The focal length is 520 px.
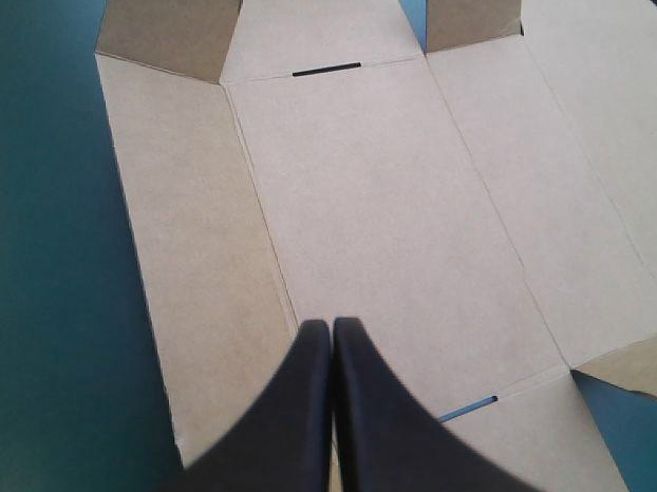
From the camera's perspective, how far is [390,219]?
38.9 centimetres

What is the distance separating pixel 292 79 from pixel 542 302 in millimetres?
255

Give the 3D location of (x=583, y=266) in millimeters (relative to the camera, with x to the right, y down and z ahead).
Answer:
(198, 16, 411)

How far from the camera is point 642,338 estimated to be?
403 millimetres

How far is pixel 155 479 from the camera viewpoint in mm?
314

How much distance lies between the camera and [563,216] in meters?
0.419

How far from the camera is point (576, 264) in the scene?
0.411m

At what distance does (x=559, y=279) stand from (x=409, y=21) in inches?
9.66

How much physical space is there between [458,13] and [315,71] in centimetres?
12.6

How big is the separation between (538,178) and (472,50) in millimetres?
126

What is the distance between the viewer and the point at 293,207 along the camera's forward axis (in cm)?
37.5

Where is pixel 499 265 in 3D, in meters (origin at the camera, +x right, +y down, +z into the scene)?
(0.129, 0.015, 0.400)

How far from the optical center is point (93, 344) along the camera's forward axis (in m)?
0.325

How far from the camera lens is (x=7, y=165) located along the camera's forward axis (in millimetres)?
340

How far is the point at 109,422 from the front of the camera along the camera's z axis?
1.037 ft

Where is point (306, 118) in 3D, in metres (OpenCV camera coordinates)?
(-0.017, -0.098, 0.395)

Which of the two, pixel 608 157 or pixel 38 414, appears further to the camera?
pixel 608 157

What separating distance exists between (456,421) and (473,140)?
0.705 ft

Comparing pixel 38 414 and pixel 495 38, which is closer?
pixel 38 414

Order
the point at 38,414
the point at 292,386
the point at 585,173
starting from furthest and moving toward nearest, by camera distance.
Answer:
1. the point at 585,173
2. the point at 38,414
3. the point at 292,386

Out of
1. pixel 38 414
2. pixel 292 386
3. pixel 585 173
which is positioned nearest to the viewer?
pixel 292 386

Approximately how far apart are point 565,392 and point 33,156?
0.399 metres

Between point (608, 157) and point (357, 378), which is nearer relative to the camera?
point (357, 378)
